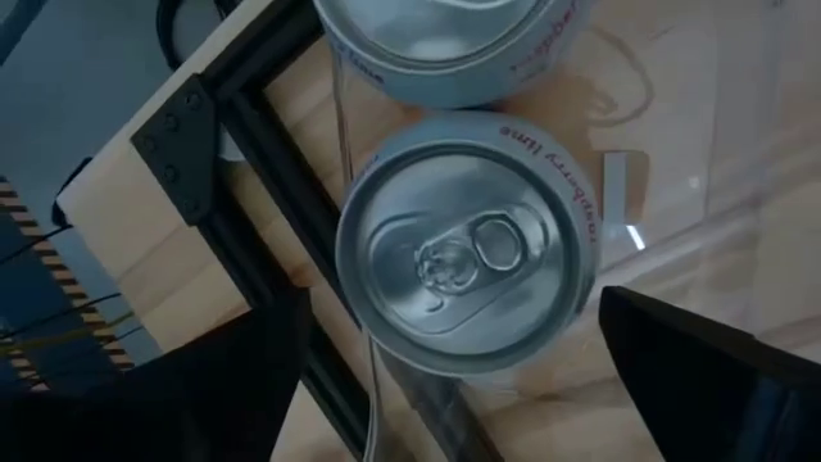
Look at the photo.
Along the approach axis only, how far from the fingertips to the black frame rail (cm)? 14.3
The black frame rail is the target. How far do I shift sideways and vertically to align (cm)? left: 11.6 / up: 4.9
